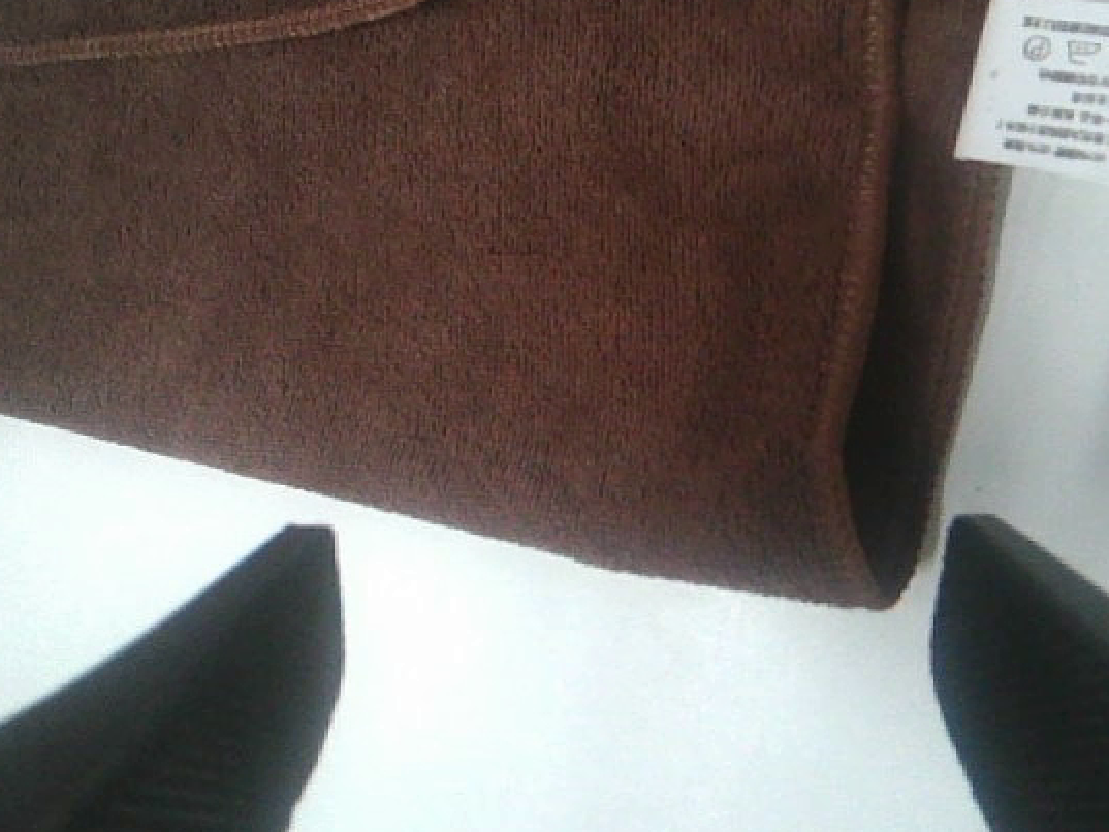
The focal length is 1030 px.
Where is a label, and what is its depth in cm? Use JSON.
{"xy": [1083, 85], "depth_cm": 11.0}
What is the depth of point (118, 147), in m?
0.188
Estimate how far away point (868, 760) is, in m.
0.149
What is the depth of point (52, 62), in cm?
19.3
